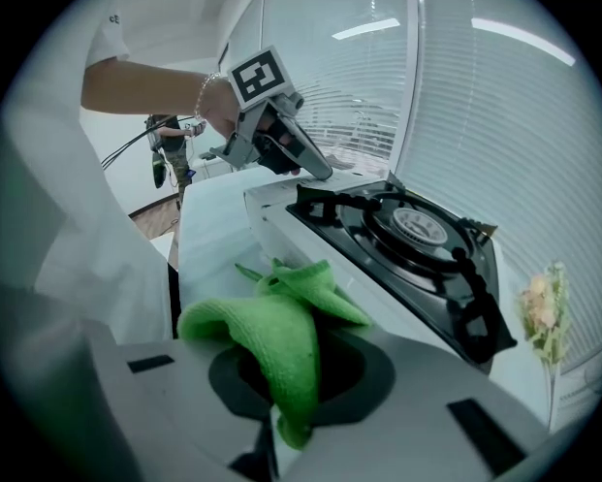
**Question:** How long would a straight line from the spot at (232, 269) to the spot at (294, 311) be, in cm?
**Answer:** Best guess: 14.9 cm.

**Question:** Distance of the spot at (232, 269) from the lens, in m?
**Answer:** 0.198 m.

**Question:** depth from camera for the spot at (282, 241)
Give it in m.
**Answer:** I'd say 0.131 m.

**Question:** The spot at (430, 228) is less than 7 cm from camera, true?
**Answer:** no

